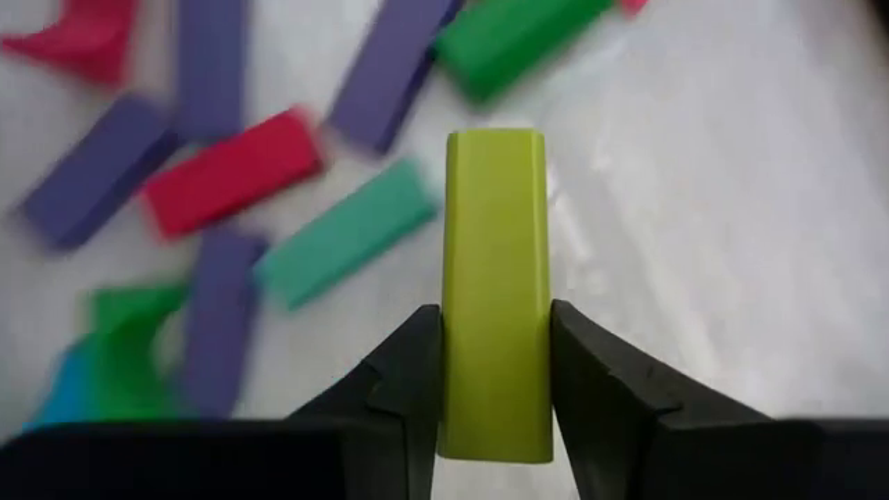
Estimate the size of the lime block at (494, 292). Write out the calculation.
True size ≈ 7.2 cm
Opposite edges: (494, 129), (494, 461)
Size in the image = 461 - 129 = 332 px
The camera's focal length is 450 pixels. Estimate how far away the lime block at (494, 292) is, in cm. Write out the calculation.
Distance from the camera = focal length · true size / size in the image = 450 · 7.2 / 332 = 9.8 cm
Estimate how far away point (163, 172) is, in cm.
19.5
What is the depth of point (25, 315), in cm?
20.9
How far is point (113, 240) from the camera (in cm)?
20.3
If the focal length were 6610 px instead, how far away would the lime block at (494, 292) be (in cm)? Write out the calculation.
Distance from the camera = focal length · true size / size in the image = 6610 · 7.2 / 332 = 143.3 cm
